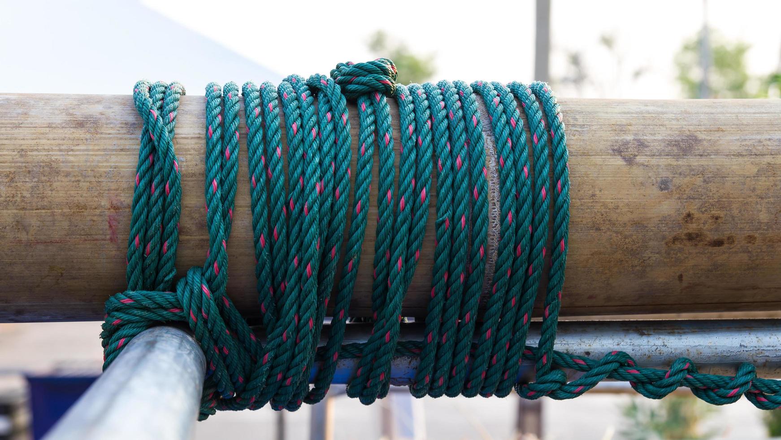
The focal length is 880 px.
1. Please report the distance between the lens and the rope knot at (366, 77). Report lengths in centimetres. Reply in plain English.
Roughly 45.5 centimeters.
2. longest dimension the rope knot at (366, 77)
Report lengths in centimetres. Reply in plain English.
It's 3.3 centimeters long.
